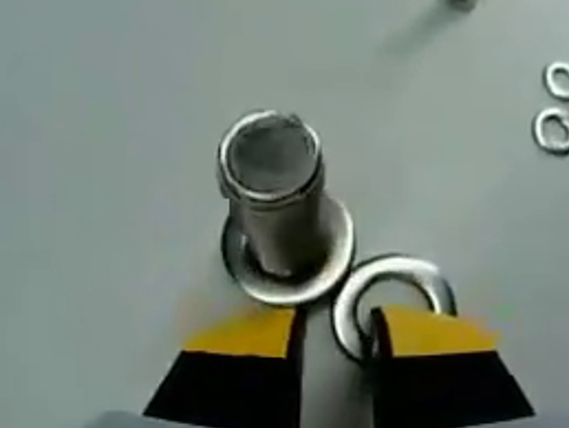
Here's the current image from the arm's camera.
Checking the white counter at 38,7 against pixel 117,420, the one with less depth is pixel 117,420.
When the threaded stud at 272,177 and pixel 285,80 are compared by distance to the camera, the closer is the threaded stud at 272,177.
Pixel 263,126 appears at a camera distance of 82 mm.
Pixel 506,285 and pixel 16,27 differ in depth, and the closer of them is pixel 506,285.
The camera depth at pixel 34,111 is 167 mm.
The picture puts pixel 563,285 at a depth of 130 mm.
